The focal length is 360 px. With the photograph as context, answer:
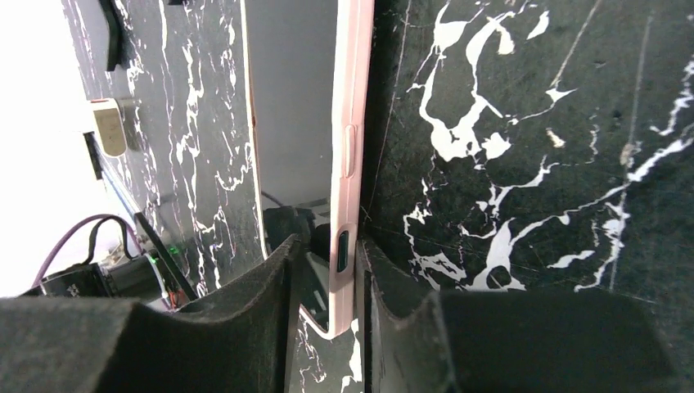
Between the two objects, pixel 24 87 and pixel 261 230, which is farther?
pixel 24 87

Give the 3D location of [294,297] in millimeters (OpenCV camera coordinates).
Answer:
(-21, 38, 139)

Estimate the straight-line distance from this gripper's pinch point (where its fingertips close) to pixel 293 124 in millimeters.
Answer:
57

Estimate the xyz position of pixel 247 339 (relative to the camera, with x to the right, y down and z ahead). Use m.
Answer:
(-0.021, 0.029, 0.074)

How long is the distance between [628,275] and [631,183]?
0.90 inches

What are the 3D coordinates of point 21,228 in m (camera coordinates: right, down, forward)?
(-0.577, 0.051, 0.621)

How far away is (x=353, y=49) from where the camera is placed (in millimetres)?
111

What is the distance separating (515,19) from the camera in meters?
0.085

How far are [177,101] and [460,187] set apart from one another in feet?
0.760

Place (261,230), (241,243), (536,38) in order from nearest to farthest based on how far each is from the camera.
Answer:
1. (536,38)
2. (261,230)
3. (241,243)

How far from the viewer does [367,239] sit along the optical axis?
0.135 meters

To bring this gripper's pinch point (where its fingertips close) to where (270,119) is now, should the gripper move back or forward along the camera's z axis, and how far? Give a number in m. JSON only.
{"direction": "forward", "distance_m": 0.027}

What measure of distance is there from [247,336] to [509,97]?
0.085m

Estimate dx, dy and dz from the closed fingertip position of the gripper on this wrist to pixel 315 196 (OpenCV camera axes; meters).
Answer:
(-0.007, -0.020, 0.018)

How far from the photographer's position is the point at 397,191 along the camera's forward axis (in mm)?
130

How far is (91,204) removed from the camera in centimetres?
68.4

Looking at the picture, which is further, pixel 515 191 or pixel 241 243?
pixel 241 243

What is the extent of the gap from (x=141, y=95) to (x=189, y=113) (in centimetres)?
11.2

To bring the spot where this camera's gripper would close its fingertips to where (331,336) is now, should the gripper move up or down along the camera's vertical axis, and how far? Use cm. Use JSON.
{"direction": "down", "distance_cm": 4.5}

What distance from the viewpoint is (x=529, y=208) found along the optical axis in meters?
0.096

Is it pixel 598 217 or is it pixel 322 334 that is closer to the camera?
pixel 598 217

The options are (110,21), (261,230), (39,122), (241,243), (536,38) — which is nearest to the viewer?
(536,38)

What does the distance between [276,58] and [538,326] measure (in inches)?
6.06

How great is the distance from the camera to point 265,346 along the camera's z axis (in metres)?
0.091

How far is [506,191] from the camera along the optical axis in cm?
10.0

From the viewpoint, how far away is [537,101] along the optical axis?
0.087 m

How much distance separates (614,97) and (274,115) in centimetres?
13.6
